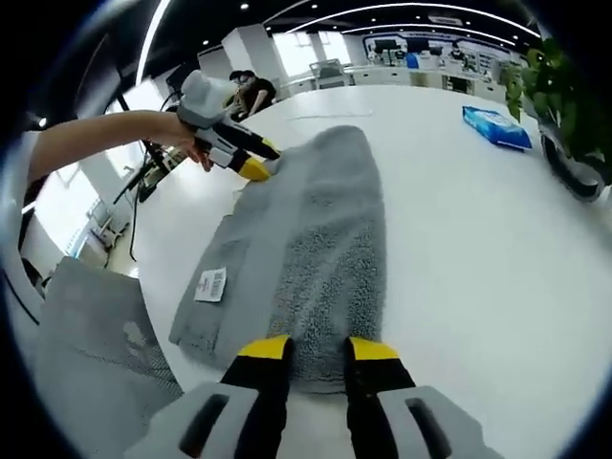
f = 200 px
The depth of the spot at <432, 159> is 0.227 metres.
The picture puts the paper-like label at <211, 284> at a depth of 0.170 metres.
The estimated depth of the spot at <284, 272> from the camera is 0.147 metres.
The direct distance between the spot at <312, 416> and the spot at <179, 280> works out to 0.216 metres.
